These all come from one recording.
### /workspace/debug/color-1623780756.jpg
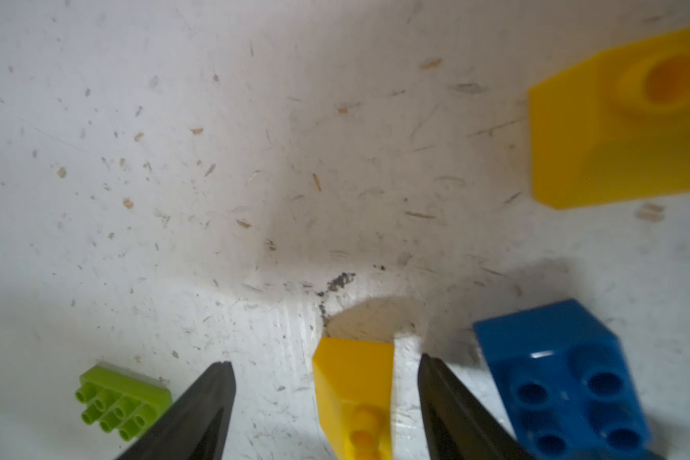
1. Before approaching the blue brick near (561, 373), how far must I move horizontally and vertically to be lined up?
right by 2.6 inches, then up by 0.8 inches
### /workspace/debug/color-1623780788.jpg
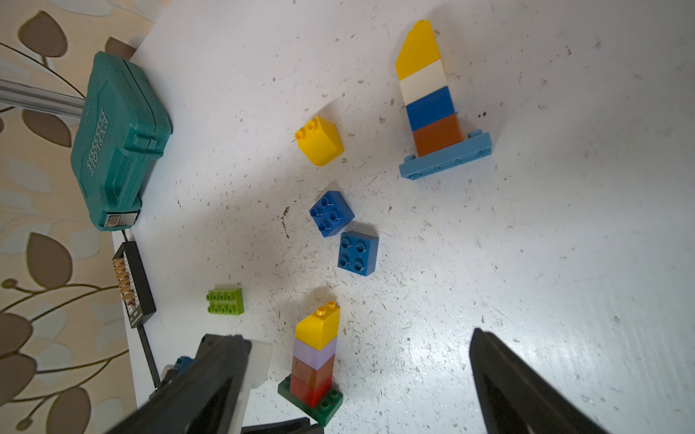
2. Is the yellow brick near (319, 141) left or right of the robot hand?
left
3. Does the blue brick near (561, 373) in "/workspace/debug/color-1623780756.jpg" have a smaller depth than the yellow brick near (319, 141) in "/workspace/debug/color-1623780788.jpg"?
yes
